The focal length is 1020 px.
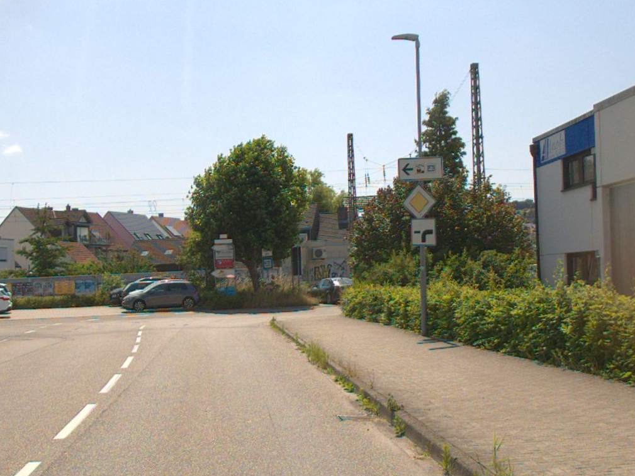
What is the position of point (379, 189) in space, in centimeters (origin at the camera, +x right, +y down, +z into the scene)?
(235, -175, 3905)

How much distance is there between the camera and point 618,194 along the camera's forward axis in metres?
19.9

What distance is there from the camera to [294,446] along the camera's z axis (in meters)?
9.71

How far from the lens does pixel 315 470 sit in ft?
27.6

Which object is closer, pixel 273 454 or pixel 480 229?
pixel 273 454

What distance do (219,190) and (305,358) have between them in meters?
36.7

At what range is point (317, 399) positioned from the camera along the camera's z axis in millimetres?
13438

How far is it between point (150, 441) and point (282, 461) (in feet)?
5.65

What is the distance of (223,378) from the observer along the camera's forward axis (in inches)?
651

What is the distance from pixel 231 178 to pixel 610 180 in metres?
37.5

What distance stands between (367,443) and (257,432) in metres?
1.34

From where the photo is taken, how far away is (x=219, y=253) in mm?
55586

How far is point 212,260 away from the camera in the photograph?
57.3 meters

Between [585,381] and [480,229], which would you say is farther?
[480,229]

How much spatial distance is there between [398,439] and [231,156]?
155 ft

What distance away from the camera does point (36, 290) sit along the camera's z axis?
61.3 meters

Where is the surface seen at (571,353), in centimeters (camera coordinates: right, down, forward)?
(361, 157, 1472)

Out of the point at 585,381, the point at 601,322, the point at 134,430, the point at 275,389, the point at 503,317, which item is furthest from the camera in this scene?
the point at 503,317

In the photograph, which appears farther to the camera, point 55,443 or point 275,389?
point 275,389

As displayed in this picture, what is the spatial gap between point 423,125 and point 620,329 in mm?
30945

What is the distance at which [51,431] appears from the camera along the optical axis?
1075 centimetres

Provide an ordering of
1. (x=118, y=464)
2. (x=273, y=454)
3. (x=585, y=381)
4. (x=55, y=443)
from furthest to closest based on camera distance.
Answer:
(x=585, y=381), (x=55, y=443), (x=273, y=454), (x=118, y=464)

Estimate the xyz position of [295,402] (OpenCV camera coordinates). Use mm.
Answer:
(-285, 2033, 13070)
